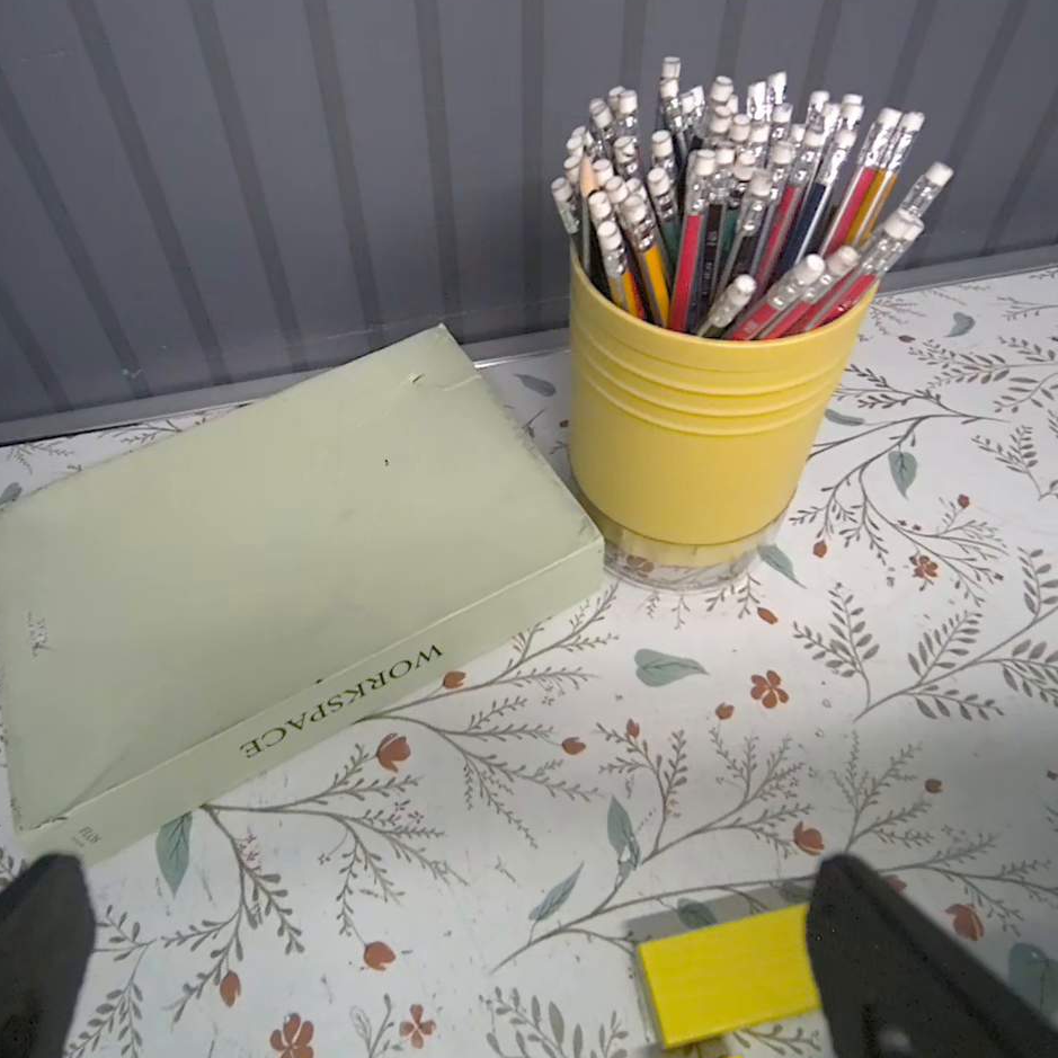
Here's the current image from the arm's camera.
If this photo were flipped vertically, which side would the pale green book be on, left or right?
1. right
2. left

2. left

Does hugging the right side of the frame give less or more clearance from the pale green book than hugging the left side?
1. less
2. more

2. more

